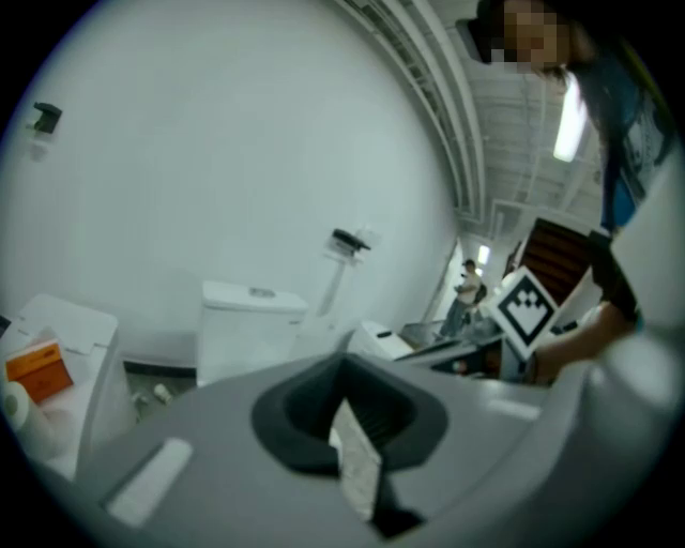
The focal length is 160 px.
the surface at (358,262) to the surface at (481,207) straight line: 2.3 meters
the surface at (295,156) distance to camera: 0.7 meters
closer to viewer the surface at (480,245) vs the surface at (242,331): the surface at (242,331)
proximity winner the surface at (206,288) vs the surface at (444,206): the surface at (206,288)
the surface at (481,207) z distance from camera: 1.9 meters
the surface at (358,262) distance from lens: 1.2 meters
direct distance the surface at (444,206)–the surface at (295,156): 2.2 meters
